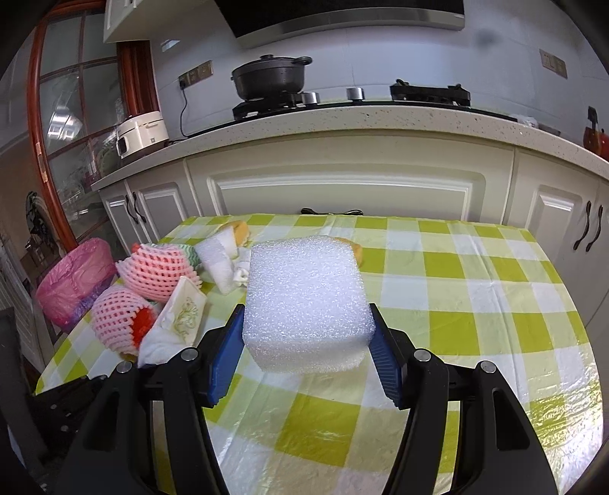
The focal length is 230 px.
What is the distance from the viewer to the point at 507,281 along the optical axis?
0.750ft

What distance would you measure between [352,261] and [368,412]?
0.13 meters

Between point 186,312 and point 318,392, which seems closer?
point 318,392

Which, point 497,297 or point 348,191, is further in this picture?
point 348,191

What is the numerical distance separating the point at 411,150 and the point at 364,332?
360mm

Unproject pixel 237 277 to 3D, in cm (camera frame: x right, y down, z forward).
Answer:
(-8.6, 3.2, 28.1)

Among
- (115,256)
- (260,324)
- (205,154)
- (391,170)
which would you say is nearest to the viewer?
(260,324)

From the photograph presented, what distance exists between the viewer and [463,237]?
327 mm

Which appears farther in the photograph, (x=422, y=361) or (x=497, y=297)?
(x=497, y=297)

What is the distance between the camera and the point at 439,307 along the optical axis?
8.99 inches

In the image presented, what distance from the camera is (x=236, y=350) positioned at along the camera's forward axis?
0.10 metres

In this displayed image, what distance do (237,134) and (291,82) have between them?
0.31 m

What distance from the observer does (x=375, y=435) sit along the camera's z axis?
13.5 cm

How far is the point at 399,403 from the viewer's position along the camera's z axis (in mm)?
63

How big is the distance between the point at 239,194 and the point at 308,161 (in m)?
0.19

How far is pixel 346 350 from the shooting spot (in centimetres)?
10.6

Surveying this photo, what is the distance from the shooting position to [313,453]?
13.0 cm

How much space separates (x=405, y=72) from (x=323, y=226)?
0.76 meters

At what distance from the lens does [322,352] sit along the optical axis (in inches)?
4.16

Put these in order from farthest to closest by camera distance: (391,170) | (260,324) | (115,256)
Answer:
(115,256), (391,170), (260,324)

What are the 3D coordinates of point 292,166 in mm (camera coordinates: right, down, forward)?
(-28, -170, 447)

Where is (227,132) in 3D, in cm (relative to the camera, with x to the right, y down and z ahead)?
(-16.2, -24.1, 41.4)

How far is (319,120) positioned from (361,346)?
36.0cm
